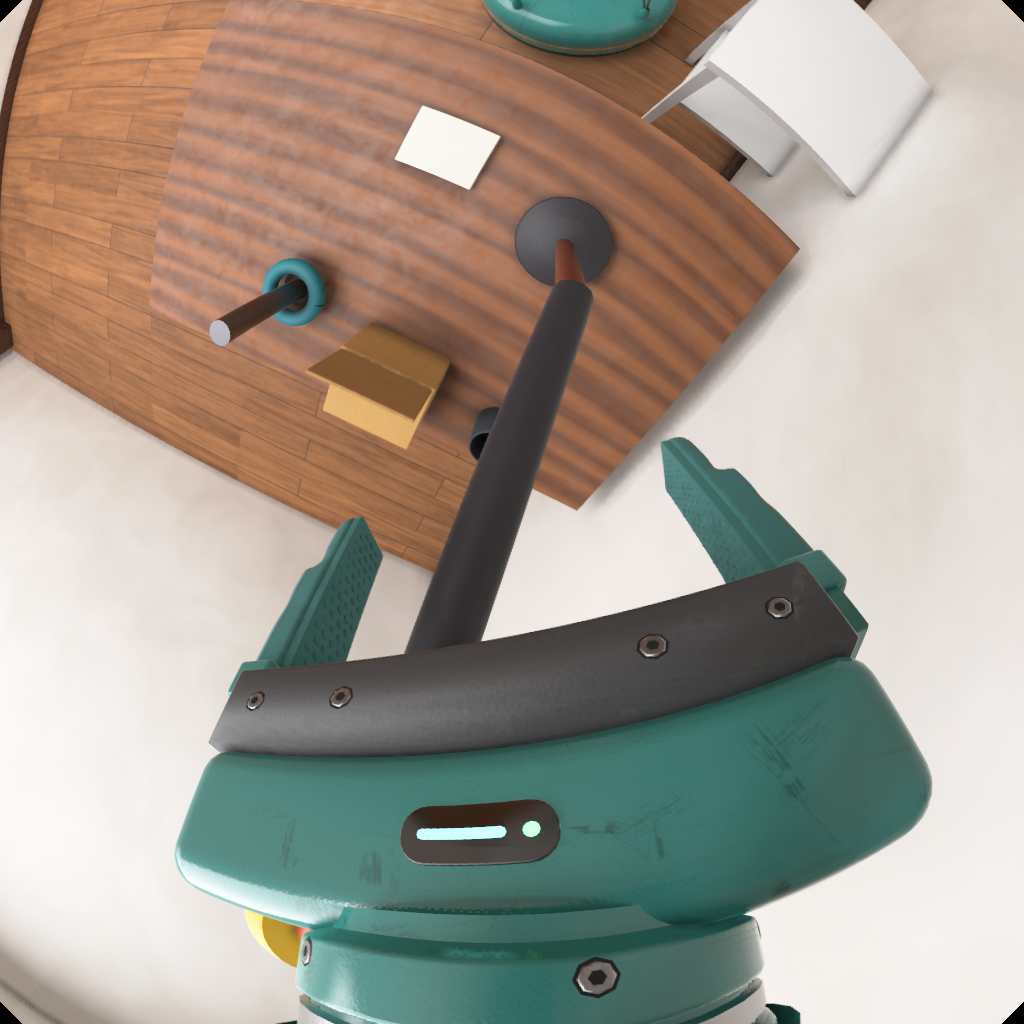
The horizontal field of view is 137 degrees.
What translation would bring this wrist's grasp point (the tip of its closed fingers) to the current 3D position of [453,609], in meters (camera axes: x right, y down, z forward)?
(-0.022, 0.040, 0.004)

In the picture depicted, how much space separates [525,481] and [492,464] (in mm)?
16

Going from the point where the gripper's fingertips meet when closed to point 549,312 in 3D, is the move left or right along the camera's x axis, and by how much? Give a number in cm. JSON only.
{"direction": "right", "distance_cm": 2.1}

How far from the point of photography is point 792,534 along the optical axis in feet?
0.27

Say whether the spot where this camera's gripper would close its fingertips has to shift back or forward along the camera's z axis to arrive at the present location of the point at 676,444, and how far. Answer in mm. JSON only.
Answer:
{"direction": "back", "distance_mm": 18}

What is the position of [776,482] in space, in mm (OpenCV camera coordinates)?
(320, -36, 447)

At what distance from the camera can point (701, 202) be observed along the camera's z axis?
0.44m

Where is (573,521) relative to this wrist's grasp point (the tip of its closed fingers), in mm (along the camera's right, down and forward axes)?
(139, 25, 808)

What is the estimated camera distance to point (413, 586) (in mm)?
2138

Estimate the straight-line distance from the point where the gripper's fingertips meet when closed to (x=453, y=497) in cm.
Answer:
175.7

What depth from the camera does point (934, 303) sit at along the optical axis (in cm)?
26.3

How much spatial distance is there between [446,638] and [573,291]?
20.2 cm

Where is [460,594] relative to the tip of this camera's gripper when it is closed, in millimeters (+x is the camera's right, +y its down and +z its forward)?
(-20, 35, 6)

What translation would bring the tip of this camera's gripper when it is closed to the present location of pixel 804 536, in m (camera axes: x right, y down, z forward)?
(0.310, 0.030, 0.227)

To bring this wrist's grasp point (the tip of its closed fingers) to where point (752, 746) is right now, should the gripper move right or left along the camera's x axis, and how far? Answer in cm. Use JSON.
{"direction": "right", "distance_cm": 2.7}

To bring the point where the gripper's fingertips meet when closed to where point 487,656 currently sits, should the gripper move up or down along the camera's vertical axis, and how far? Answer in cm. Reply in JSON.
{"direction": "down", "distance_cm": 2.6}

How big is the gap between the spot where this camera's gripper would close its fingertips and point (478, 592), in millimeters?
38

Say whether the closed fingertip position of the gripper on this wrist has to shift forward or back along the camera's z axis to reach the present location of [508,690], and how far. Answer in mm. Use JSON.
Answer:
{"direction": "back", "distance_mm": 95}

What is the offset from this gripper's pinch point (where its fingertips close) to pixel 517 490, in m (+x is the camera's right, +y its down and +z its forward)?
(0.002, -0.005, 0.027)
